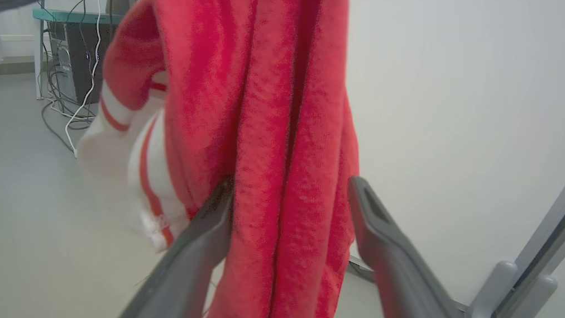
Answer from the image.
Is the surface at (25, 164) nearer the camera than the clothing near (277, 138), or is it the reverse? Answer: clothing near (277, 138)
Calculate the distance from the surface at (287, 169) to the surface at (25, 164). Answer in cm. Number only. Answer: 138
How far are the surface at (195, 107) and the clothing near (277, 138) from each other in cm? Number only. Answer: 3
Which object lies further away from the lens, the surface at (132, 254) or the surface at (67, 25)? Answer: surface at (67, 25)
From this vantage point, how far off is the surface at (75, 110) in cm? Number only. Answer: 151
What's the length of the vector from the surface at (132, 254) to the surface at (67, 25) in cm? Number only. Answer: 121
